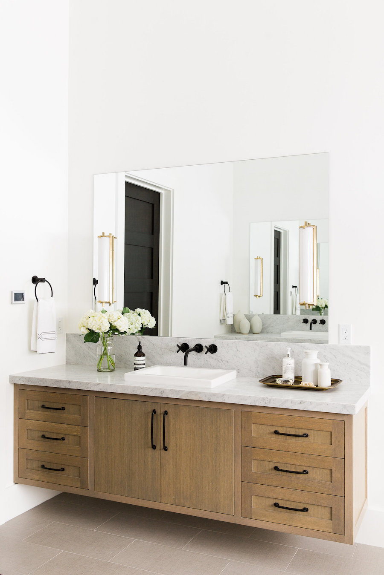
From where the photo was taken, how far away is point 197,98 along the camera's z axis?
3.04m

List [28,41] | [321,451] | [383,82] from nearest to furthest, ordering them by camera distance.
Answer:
[321,451], [383,82], [28,41]

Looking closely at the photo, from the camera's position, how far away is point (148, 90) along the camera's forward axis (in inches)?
125

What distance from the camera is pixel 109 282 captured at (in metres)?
3.25

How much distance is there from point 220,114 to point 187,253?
33.4 inches

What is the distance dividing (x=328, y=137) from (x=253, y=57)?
0.66m

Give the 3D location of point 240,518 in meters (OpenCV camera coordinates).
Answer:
(0.23, 1.08, 2.35)

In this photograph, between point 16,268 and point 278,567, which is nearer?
point 278,567

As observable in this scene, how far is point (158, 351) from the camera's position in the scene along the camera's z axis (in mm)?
3111

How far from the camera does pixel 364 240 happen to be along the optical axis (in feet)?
8.63

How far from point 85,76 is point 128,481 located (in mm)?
2567

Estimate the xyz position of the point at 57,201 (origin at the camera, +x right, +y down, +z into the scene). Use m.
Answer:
(-0.89, -0.57, 3.34)

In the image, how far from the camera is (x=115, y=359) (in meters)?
3.24

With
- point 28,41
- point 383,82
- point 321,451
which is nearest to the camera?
point 321,451

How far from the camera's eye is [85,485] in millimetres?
2721

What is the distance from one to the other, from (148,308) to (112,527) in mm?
1264

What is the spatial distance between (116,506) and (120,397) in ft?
2.85

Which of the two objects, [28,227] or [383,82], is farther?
[28,227]

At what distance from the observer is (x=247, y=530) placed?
2.72 metres

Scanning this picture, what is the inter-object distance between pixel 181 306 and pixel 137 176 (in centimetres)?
87

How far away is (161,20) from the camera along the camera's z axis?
10.3 feet

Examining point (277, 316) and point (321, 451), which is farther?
point (277, 316)

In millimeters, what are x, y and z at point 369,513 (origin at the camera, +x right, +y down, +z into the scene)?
(917, 1168, 2600)
